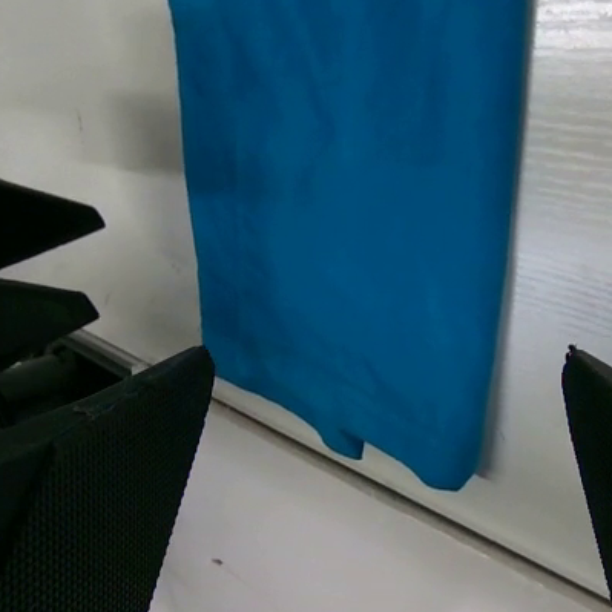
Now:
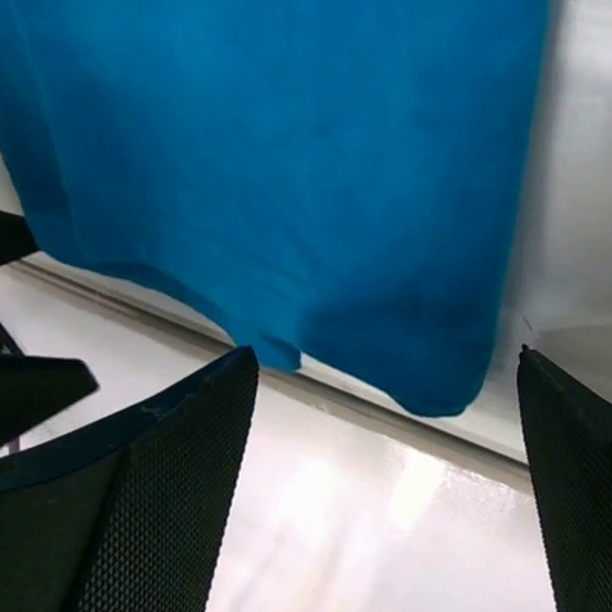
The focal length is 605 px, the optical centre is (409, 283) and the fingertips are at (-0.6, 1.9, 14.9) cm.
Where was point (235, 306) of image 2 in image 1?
[325, 411]
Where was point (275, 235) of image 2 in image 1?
[360, 366]
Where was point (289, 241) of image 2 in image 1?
[368, 370]
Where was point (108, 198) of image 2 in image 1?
[261, 335]
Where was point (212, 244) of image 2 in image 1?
[319, 369]
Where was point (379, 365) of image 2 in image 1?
[408, 447]
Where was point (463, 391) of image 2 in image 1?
[463, 467]
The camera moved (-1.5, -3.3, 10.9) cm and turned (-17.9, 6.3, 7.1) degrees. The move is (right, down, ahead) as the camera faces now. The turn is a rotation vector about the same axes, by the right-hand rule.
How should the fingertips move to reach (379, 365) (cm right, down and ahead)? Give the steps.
In image 1: (408, 447)
Lens distortion: small
Without the rotation = (408, 447) rotated by (17.9, -6.3, -7.1) degrees = (350, 258)
Disparity in y = 258 - 365 = -107 px
Pixels from centre = 258 - 283 = -25 px
Depth = (focal length · move down - pixels from centre · move ahead) / disparity = (605 · (-3.3) - (-25) · 10.9) / (-107) = (-1996.5 - (-272.5)) / (-107) = -1724 / (-107) = 16.1 cm
Right of the camera = (x - centre x) · depth / focal length = (379 - 409) · 16.1 / 605 = -0.8 cm
Down from the camera = (y - centre y) · depth / focal length = (365 - 283) · 16.1 / 605 = 2.2 cm
Offset = (right, down, depth) - fingertips = (-0.8, 2.2, 16.1) - (-0.6, 1.9, 14.9) = (-0.2, 0.3, 1.2) cm
Between the fingers? maybe
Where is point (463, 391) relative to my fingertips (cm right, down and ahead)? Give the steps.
In image 1: (463, 467)
Lens distortion: small
Without the rotation = (463, 467) rotated by (17.9, -6.3, -7.1) degrees = (405, 269)
Disparity in y = 269 - 391 = -122 px
Pixels from centre = 269 - 283 = -14 px
Depth = (focal length · move down - pixels from centre · move ahead) / disparity = (605 · (-3.3) - (-14) · 10.9) / (-122) = (-1996.5 - (-152.6)) / (-122) = -1843.9 / (-122) = 15.1 cm
Right of the camera = (x - centre x) · depth / focal length = (463 - 409) · 15.1 / 605 = 1.3 cm
Down from the camera = (y - centre y) · depth / focal length = (391 - 283) · 15.1 / 605 = 2.7 cm
Offset = (right, down, depth) - fingertips = (1.3, 2.7, 15.1) - (-0.6, 1.9, 14.9) = (1.9, 0.8, 0.2) cm
Between the fingers? yes
